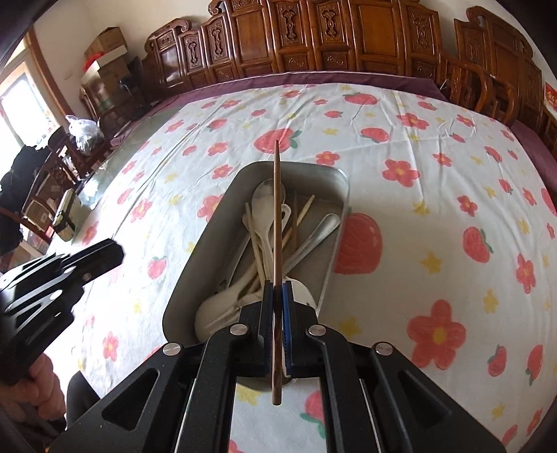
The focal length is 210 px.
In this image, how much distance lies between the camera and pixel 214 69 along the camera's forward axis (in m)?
1.05

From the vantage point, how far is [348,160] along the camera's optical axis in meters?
0.28

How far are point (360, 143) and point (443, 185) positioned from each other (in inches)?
5.67

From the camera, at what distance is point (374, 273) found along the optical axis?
0.19m

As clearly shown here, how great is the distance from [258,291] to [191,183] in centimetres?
23.1

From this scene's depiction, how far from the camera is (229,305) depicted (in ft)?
0.60

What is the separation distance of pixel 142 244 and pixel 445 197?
17.21 inches

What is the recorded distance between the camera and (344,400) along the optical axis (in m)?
0.04

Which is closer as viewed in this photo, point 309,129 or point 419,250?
point 419,250

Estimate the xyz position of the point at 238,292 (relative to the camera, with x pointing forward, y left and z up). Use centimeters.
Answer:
(19.3, 3.6, -5.4)

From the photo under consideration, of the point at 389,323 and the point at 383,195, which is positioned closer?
the point at 389,323

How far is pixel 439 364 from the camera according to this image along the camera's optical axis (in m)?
0.13

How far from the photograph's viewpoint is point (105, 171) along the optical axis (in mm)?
520

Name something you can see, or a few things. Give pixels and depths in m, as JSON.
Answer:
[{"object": "metal tray", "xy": [209, 237], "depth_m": 0.201}, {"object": "brown chopstick", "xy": [277, 216], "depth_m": 0.148}, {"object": "metal spoon", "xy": [313, 237], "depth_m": 0.224}]

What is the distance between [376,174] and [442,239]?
0.12m

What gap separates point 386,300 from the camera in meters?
0.17

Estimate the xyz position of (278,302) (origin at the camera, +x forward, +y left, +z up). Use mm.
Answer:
(114, -1, -37)

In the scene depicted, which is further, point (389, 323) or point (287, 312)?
point (389, 323)
